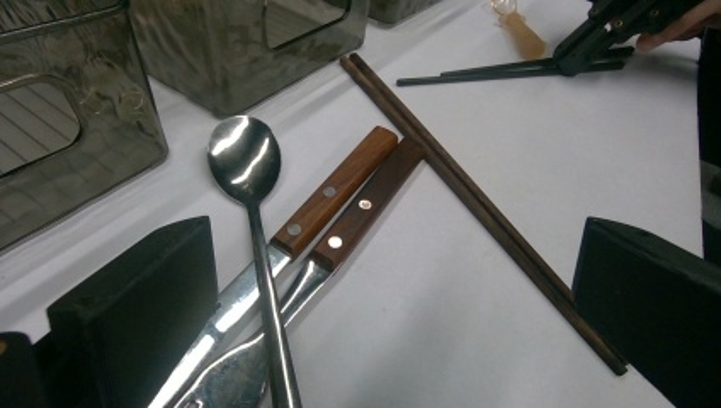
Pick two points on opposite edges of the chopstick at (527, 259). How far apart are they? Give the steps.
Physical span ≈ 24.7 cm
Opposite edges: (347, 56), (625, 369)
Apparent span = √((625 − 347)² + (369 − 56)²) = 419 px
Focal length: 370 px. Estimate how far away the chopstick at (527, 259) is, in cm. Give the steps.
Distance from the camera = focal length × physical span ÷ apparent span = 370 × 24.7 ÷ 419 = 21.8 cm
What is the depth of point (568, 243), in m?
0.190
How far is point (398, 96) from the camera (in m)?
0.262
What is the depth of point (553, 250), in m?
0.186
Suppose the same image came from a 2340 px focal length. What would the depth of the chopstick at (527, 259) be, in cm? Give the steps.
Distance from the camera = focal length × physical span ÷ apparent span = 2340 × 24.7 ÷ 419 = 137.9 cm
